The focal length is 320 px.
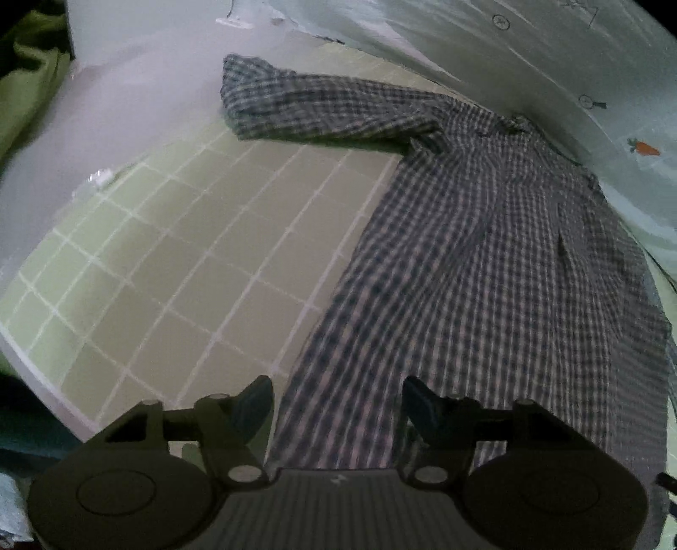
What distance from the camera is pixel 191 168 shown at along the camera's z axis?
230mm

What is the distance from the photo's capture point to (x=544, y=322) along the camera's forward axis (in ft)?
0.760

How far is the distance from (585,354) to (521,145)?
1.049 feet

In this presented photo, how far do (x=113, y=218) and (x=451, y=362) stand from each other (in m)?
0.272

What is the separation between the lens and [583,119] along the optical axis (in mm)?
322

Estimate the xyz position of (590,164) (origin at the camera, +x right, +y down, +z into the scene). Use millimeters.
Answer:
(416, -234, 378)

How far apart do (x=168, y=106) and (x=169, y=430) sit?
1.160 feet

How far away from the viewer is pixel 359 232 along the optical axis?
0.241m

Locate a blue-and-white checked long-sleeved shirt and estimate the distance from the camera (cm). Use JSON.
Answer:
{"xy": [487, 262], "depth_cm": 25.3}

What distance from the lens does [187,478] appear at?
0.053 metres

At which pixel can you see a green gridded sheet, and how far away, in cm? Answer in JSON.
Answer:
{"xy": [203, 237], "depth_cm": 20.2}

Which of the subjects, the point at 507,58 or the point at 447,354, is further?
the point at 507,58

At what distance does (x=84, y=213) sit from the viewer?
0.182 meters

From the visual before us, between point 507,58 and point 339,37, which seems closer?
point 507,58

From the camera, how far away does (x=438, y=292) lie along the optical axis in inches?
8.77

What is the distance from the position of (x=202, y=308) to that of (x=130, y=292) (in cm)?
5.3

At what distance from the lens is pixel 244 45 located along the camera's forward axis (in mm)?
361

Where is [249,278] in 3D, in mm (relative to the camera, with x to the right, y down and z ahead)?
(-63, -16, 198)

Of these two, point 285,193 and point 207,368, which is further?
point 285,193
